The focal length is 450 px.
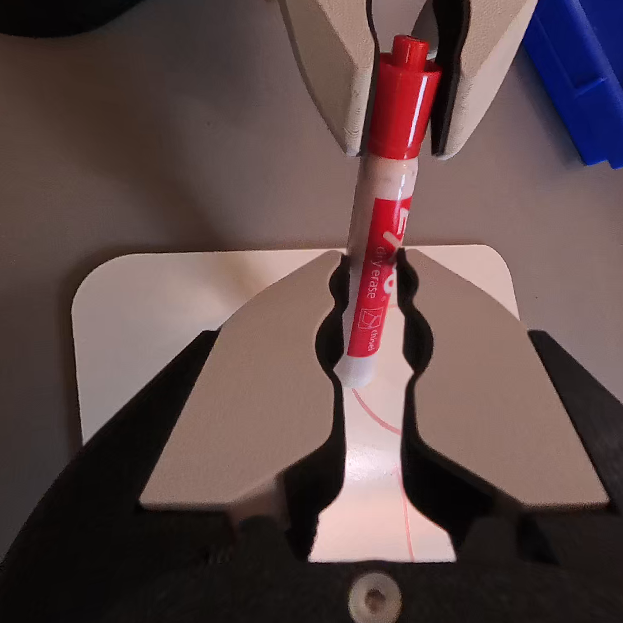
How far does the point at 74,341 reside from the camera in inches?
6.58

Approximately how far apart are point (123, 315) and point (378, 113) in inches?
4.60

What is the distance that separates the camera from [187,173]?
0.194 m

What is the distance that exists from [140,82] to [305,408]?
17.1 cm

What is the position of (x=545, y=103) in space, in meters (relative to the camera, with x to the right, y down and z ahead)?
(0.185, -0.165, 0.323)

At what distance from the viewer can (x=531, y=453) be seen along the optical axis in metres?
0.067

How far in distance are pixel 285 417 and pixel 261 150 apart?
0.162 m

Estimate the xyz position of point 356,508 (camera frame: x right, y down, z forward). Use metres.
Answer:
(0.022, 0.085, 0.201)

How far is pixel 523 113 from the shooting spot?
308mm

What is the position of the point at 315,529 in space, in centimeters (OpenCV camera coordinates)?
(0.4, 8.7, 19.0)

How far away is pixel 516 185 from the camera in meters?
0.289

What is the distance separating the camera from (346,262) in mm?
126

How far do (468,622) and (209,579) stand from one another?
2.9 cm

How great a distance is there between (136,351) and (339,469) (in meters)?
0.116

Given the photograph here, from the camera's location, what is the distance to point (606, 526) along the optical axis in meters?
0.057

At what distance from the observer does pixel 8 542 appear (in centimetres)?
15.3

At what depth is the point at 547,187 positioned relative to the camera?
0.305 m
